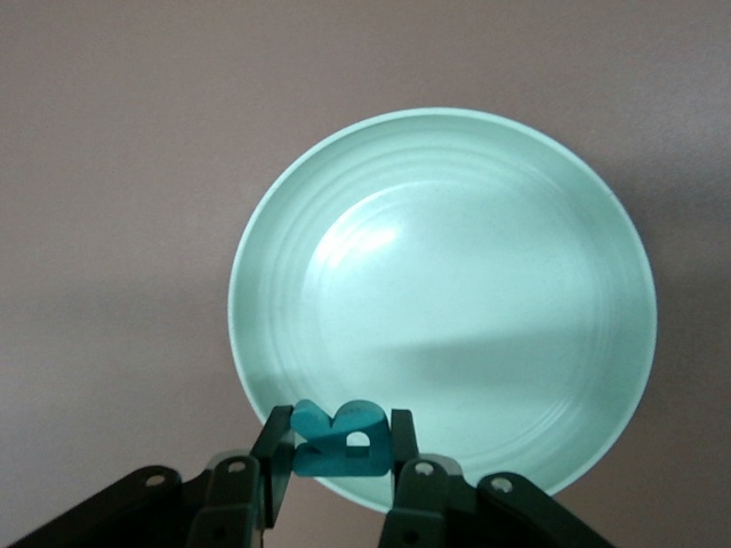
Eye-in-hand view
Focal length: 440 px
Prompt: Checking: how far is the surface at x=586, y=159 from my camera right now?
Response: It's roughly 8.3 inches from the lens.

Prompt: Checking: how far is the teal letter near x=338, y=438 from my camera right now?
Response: It's roughly 5.7 inches from the lens.

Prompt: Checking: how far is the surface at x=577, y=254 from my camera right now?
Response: It's roughly 8.2 inches from the lens.

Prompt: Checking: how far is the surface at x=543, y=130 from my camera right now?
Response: It's roughly 8.3 inches from the lens.

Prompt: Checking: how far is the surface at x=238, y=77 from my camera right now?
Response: It's roughly 9.3 inches from the lens.

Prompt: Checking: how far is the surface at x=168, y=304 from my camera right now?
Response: It's roughly 10.3 inches from the lens.

